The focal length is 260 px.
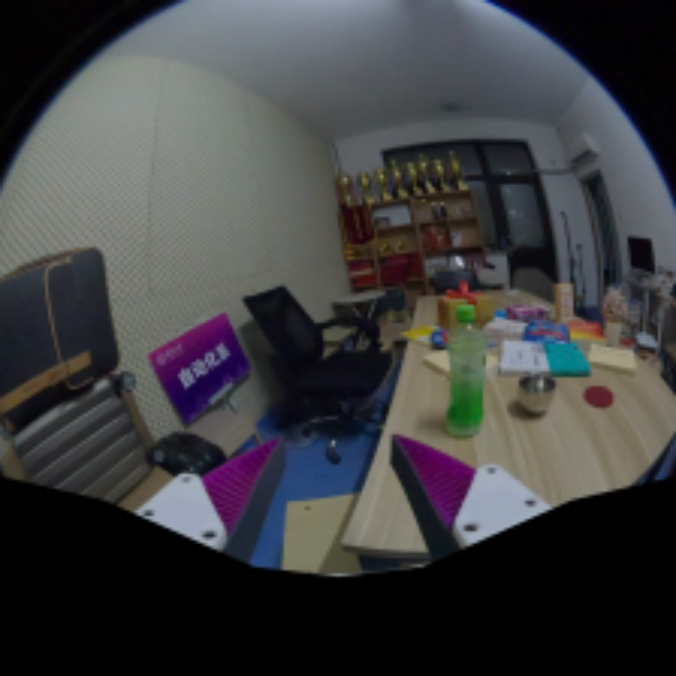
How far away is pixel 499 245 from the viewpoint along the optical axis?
2682mm

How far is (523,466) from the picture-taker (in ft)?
0.873

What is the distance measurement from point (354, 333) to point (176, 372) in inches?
57.57

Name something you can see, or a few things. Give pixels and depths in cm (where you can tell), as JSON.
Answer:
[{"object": "green bottle", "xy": [469, 375], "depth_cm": 34.6}, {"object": "wooden table", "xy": [574, 424]}]

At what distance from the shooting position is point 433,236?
2.789m

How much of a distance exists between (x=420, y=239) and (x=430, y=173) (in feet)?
2.856

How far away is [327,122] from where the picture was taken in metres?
2.228

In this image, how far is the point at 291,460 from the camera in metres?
1.449

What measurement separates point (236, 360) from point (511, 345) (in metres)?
1.395

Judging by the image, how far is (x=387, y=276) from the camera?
302.6cm

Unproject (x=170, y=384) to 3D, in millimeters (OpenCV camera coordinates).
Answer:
(-801, 228, 1047)

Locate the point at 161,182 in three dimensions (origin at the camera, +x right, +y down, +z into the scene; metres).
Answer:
(-0.899, -0.776, 0.911)

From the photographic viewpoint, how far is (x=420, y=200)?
2.716m

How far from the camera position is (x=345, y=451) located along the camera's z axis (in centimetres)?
145.9

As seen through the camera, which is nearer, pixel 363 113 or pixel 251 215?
pixel 251 215

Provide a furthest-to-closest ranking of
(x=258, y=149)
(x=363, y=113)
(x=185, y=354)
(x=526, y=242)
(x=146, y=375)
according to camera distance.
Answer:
(x=526, y=242), (x=363, y=113), (x=258, y=149), (x=185, y=354), (x=146, y=375)

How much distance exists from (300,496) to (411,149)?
12.011 ft
